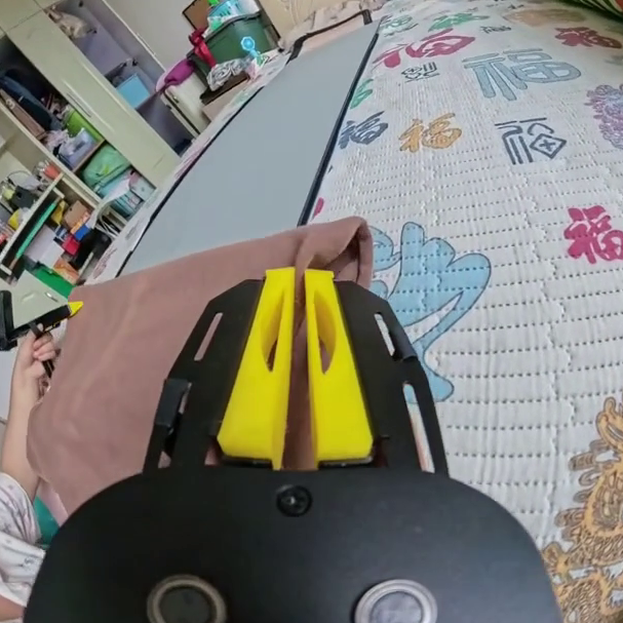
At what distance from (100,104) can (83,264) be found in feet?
6.389

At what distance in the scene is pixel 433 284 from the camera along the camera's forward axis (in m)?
0.259

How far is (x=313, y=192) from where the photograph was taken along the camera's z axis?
416mm

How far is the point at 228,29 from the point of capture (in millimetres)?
1735

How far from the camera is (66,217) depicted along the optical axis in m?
2.421

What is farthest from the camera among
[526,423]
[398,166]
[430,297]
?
[398,166]

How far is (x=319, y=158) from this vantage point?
1.504 ft

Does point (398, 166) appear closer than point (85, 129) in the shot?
Yes

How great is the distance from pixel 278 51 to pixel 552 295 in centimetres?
276.7

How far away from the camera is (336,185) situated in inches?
15.85

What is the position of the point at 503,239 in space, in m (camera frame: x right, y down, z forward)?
(0.187, -0.065, 0.241)

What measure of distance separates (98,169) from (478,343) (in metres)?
3.866

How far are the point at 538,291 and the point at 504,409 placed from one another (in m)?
0.102

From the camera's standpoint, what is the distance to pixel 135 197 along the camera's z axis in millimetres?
2978

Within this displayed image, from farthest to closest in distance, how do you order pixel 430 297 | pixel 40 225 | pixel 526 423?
pixel 40 225, pixel 430 297, pixel 526 423

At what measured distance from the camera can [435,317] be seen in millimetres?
244

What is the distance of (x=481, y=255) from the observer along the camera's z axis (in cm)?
24.7

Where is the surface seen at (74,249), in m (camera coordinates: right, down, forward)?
(-2.810, -0.664, 2.695)

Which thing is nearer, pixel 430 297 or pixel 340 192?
pixel 430 297

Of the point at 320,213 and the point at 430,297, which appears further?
the point at 320,213

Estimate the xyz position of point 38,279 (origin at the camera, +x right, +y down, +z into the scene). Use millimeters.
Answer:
(-2795, -248, 2165)

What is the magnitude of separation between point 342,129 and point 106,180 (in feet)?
11.424

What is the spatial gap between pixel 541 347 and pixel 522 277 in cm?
6.5
